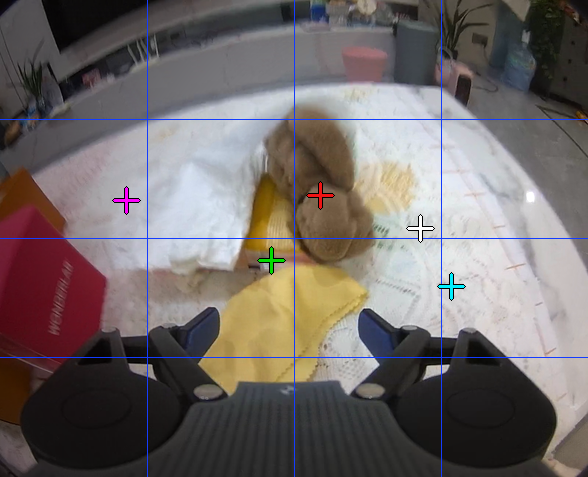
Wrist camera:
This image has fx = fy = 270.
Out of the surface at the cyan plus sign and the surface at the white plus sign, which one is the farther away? surface at the white plus sign
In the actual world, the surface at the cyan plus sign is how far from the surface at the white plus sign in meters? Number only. 0.063
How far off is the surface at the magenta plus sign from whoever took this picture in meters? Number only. 0.202
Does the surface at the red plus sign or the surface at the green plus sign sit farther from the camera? surface at the green plus sign
